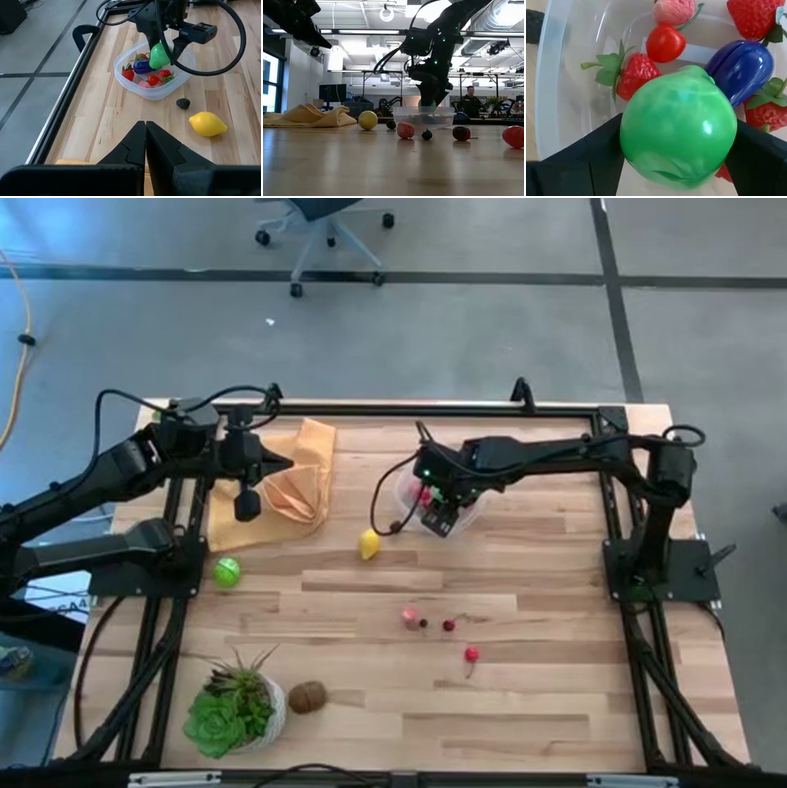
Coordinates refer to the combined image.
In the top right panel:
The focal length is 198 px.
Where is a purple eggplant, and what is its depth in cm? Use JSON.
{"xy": [742, 68], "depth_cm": 11.2}
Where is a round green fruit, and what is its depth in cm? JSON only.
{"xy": [677, 123], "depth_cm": 6.7}
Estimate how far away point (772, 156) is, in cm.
6.1
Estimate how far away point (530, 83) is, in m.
0.15
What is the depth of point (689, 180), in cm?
7.2
